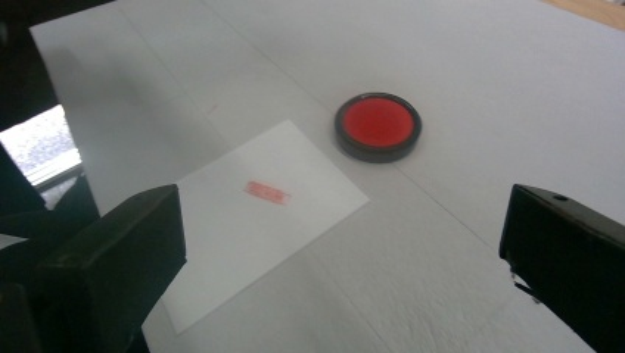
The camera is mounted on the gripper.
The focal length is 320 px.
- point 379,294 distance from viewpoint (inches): 7
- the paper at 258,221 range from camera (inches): 9
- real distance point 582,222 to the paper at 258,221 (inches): 7
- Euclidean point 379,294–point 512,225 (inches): 5
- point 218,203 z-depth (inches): 9
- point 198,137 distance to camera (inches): 11
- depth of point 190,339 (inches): 7
